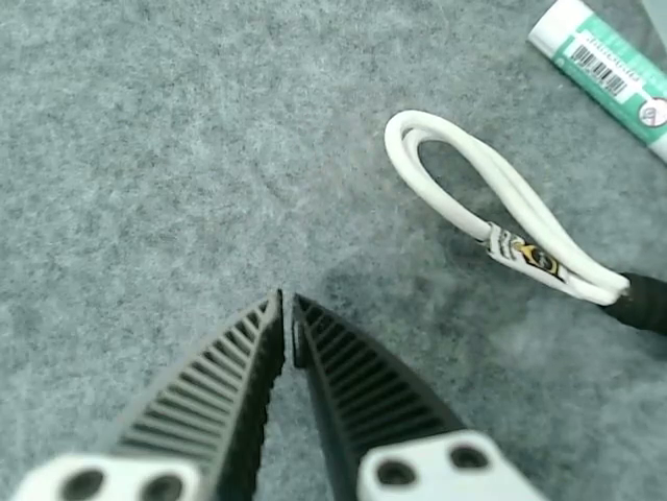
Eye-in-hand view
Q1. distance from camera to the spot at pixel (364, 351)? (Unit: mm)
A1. 103

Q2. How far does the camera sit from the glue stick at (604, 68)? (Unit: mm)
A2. 164

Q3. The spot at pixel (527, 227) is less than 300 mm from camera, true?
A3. Yes.

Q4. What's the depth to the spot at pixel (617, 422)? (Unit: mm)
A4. 148

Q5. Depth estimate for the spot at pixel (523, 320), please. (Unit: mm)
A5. 156

